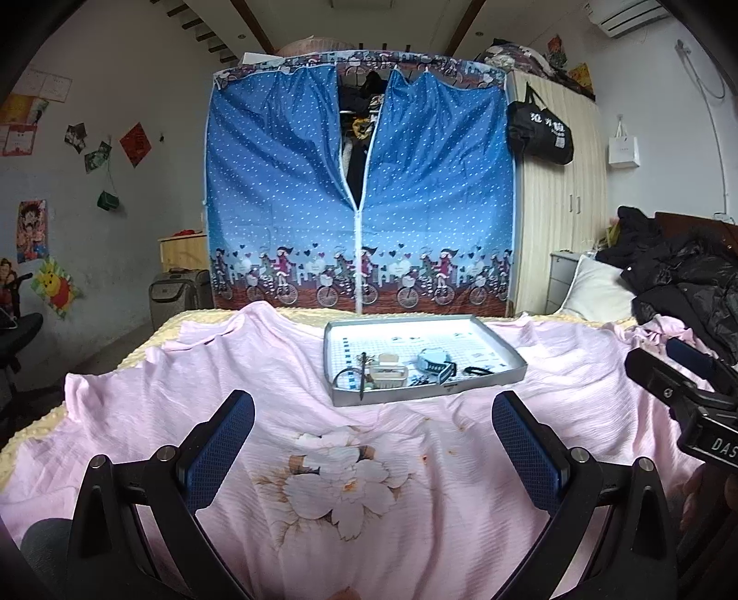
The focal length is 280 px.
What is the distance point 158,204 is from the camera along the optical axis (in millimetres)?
1918

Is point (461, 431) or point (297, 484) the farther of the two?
point (461, 431)

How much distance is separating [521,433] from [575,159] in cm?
174.5

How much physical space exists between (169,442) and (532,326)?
27.48 inches

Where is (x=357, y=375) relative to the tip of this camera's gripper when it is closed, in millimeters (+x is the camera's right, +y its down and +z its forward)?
(-23, 75, 345)

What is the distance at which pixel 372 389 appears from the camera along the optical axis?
42.3cm

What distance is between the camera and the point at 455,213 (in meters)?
1.159

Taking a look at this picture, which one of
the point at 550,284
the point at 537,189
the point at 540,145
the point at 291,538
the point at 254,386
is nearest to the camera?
the point at 291,538

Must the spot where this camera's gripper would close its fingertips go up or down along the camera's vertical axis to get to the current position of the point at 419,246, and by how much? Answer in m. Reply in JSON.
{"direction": "up", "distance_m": 0.316}

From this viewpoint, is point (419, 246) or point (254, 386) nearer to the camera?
point (254, 386)

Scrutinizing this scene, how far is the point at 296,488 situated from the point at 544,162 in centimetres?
163.6

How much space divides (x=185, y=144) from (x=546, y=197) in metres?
2.977

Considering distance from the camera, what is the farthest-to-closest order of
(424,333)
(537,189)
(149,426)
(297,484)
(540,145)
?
(537,189) → (540,145) → (424,333) → (149,426) → (297,484)

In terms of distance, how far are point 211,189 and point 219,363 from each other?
1124 mm

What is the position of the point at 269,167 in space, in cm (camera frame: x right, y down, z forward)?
(-45.8, -65.2, 111.0)

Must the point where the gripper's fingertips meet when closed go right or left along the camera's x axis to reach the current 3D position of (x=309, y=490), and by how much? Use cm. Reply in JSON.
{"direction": "left", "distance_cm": 5.2}

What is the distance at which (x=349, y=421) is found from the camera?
359mm

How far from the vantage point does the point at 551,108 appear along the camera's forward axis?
101.6cm

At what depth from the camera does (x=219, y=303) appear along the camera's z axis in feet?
4.313

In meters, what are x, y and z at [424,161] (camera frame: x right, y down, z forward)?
(0.240, -0.667, 1.123)

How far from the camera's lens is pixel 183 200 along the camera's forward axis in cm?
210.8

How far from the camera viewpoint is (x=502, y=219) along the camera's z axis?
119.7 centimetres

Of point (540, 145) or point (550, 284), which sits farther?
point (550, 284)

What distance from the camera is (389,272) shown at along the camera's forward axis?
123.2 cm

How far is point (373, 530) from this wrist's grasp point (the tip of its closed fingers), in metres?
0.150

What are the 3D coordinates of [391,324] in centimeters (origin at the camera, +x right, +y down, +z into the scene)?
(4.7, 3.0, 63.4)

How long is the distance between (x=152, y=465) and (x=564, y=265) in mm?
1564
